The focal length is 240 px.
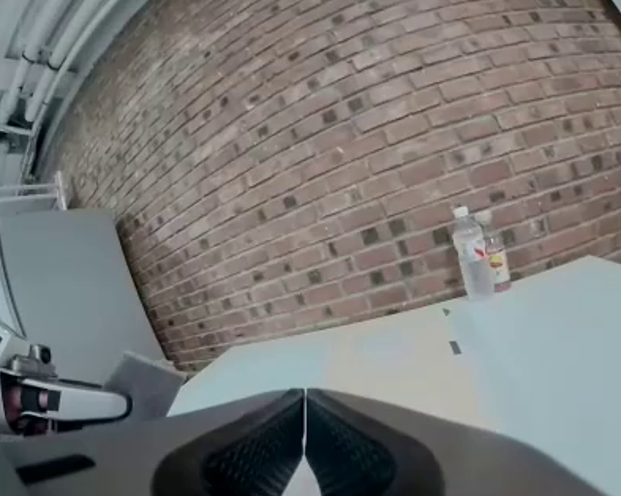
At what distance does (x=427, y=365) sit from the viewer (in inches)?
14.65

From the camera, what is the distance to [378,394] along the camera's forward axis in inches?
13.86

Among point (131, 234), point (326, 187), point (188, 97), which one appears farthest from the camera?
point (131, 234)

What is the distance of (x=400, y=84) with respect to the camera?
0.572 metres

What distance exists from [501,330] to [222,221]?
831 millimetres

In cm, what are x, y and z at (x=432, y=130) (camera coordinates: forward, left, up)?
(56.7, -31.9, 31.5)

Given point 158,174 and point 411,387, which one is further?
point 158,174

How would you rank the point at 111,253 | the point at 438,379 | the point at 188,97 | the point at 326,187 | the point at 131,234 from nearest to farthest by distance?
the point at 438,379 < the point at 326,187 < the point at 188,97 < the point at 111,253 < the point at 131,234

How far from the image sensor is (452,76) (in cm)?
52.5

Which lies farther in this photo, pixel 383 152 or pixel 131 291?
pixel 131 291

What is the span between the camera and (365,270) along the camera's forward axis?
2.184ft

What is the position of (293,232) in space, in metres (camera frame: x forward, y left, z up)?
(0.719, 0.052, 0.046)

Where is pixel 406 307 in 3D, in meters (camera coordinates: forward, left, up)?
(0.640, -0.276, -0.166)

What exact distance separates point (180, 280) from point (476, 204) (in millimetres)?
1052

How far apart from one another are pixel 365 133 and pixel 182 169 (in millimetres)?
665

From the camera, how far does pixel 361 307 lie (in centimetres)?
68.2

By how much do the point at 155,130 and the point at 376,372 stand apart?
1.153 metres

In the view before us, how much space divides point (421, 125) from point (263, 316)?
2.490ft

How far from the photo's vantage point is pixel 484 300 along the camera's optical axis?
0.493 m

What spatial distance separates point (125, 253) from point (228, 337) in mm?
701

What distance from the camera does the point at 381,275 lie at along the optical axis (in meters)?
0.654

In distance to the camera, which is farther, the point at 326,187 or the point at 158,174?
the point at 158,174

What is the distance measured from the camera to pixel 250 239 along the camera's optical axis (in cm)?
76.8
